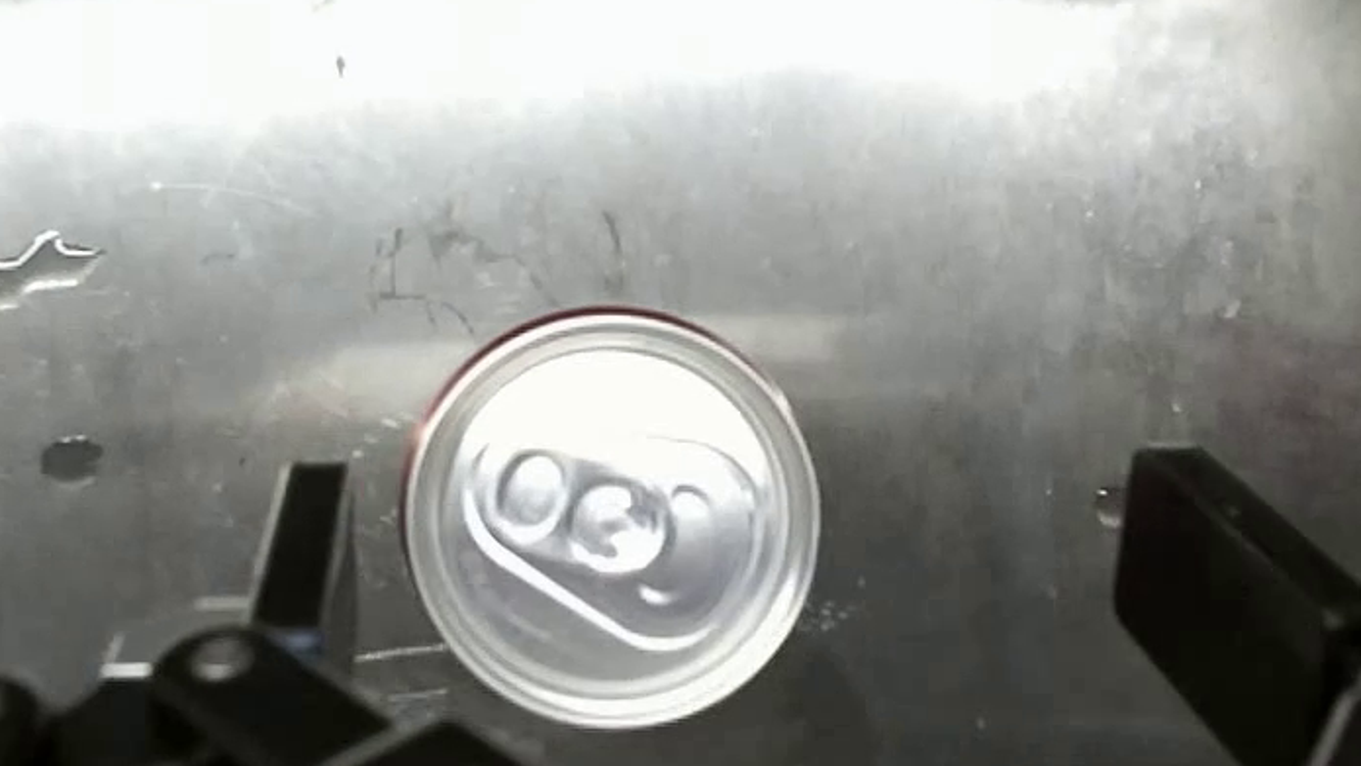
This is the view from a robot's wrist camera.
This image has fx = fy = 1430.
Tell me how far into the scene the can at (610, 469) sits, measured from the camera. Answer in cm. ~18.6cm
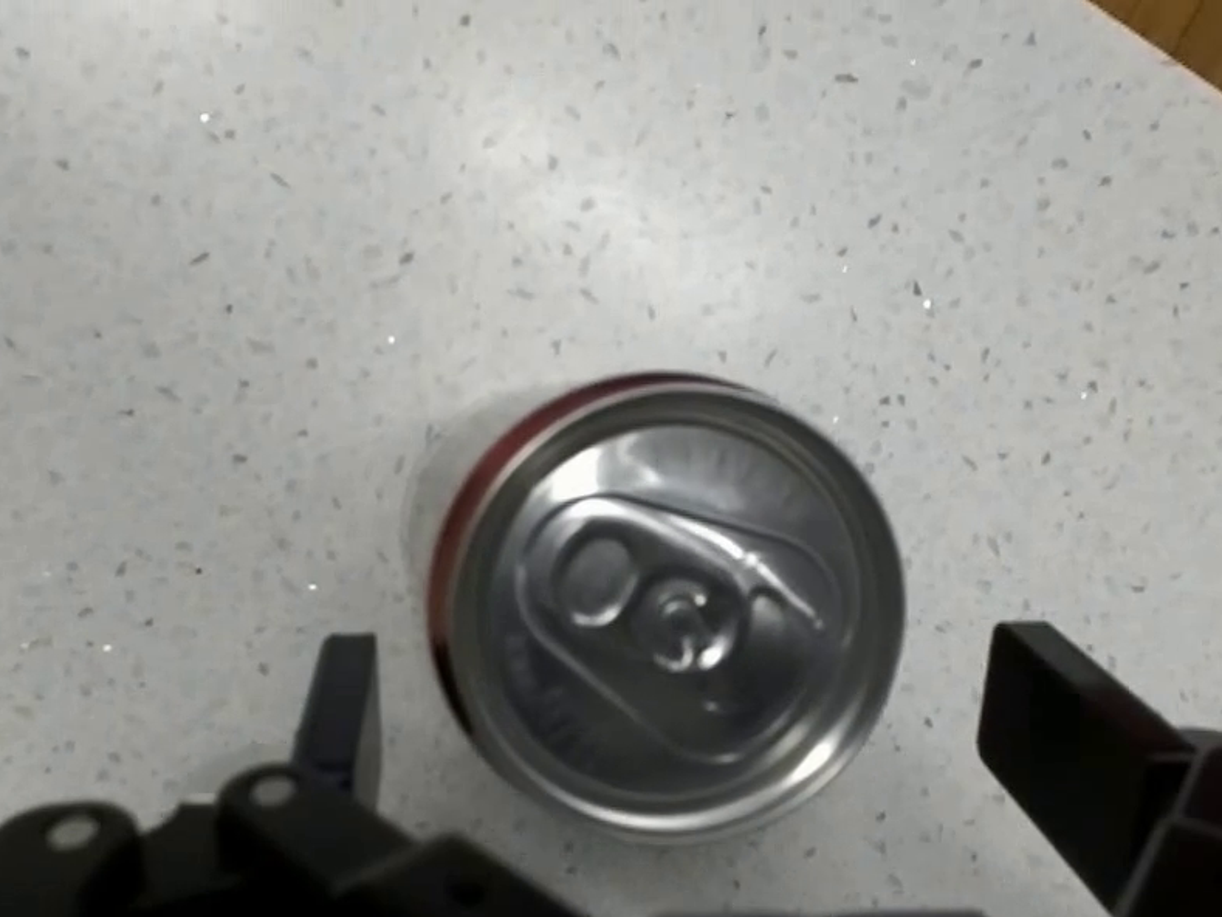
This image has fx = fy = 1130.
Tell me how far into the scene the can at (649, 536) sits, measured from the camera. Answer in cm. ~12.9cm
